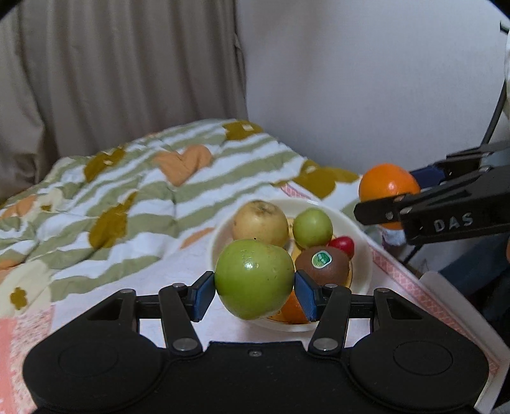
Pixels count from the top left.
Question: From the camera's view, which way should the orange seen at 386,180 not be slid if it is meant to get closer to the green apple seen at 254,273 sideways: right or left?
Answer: right

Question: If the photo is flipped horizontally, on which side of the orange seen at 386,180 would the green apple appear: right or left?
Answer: right

